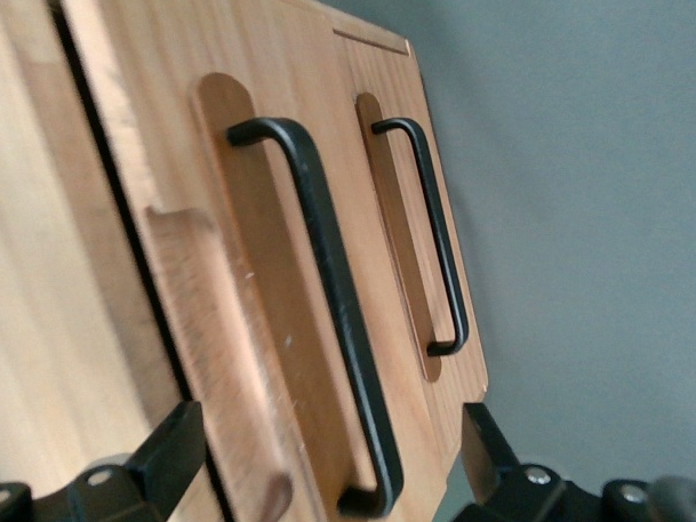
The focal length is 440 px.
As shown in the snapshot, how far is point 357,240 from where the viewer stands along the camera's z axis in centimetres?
23.5

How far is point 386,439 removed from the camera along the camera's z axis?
6.69 inches

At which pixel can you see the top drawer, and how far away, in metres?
[258, 271], 0.165 metres

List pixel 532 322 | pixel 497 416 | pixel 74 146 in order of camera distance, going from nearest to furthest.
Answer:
pixel 74 146, pixel 532 322, pixel 497 416

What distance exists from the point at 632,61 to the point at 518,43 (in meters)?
0.09

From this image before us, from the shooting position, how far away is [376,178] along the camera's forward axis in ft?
0.93

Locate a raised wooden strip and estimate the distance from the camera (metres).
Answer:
(207, 328), 0.152 metres

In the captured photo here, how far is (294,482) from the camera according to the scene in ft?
0.55

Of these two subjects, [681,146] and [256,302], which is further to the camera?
[681,146]

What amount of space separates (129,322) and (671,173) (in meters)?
0.38

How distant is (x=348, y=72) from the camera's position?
277 mm

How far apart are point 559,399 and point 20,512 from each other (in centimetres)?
43.0

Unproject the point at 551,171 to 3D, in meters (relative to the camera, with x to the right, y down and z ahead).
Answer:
(0.173, -0.076, 0.369)

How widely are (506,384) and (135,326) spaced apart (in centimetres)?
39.1

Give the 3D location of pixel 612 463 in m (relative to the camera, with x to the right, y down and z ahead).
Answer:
(0.248, 0.190, 0.407)

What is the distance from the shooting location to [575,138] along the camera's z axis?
0.35 m

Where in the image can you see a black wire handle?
(333,294)

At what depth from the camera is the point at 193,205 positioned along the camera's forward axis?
147 mm

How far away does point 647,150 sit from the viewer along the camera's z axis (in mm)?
331

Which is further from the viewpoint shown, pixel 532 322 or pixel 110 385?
pixel 532 322
